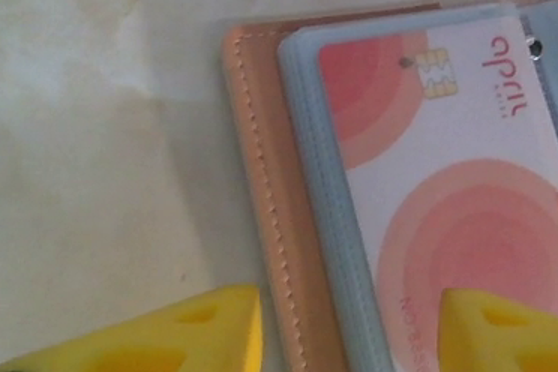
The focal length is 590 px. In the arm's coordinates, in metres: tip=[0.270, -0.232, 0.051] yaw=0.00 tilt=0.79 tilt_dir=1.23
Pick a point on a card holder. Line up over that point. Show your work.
Card holder: at (291, 186)
Spot straight below the gripper: (301, 304)
Offset right in the picture ≈ -0.003 m
Offset up in the picture ≈ 0.024 m
Picture right, in the arm's axes = (cos(yaw), sin(yaw)) = (cos(0.00), sin(0.00)) = (1.000, 0.000)
Picture up, in the arm's axes = (-sin(yaw), cos(yaw)) = (0.000, 1.000)
Move = offset right * picture right + offset up * picture up = -0.003 * (1.000, 0.000) + 0.024 * (0.000, 1.000) = (-0.003, 0.024) m
Target = tip + move = (0.270, -0.232) + (-0.003, 0.024) = (0.267, -0.208) m
Length of the move = sqrt((-0.003)^2 + 0.024^2) = 0.024 m
Already lined up (within 0.02 m)? 0.024 >= 0.02, so no
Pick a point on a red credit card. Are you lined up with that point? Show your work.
Red credit card: at (468, 186)
Spot straight below the gripper: (301, 304)
Offset right in the picture ≈ 0.036 m
Offset up in the picture ≈ 0.025 m
Picture right, in the arm's axes = (cos(yaw), sin(yaw)) = (cos(0.00), sin(0.00)) = (1.000, 0.000)
Picture up, in the arm's axes = (-sin(yaw), cos(yaw)) = (0.000, 1.000)
Move = offset right * picture right + offset up * picture up = 0.036 * (1.000, 0.000) + 0.025 * (0.000, 1.000) = (0.036, 0.025) m
Target = tip + move = (0.270, -0.232) + (0.036, 0.025) = (0.306, -0.207) m
Length of the move = sqrt(0.036^2 + 0.025^2) = 0.044 m
Lined up (within 0.02 m)? 0.044 >= 0.02, so no
